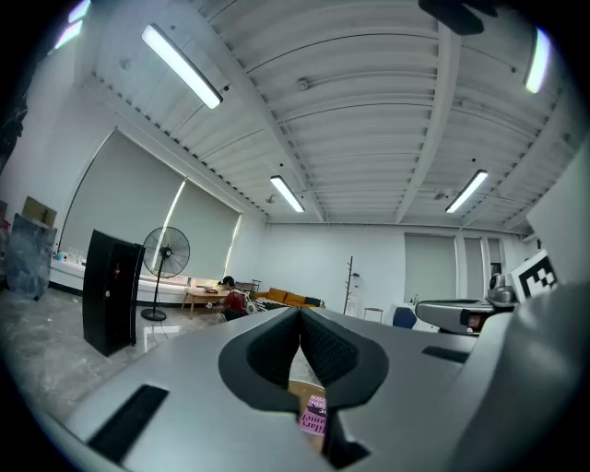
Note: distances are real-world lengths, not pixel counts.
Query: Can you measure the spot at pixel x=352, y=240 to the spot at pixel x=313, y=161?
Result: 2.15 m
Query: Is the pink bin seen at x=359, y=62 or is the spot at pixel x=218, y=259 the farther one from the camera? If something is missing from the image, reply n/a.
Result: n/a
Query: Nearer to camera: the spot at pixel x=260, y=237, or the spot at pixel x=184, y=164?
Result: the spot at pixel x=184, y=164
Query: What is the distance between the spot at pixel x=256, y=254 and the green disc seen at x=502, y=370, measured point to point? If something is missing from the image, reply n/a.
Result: n/a
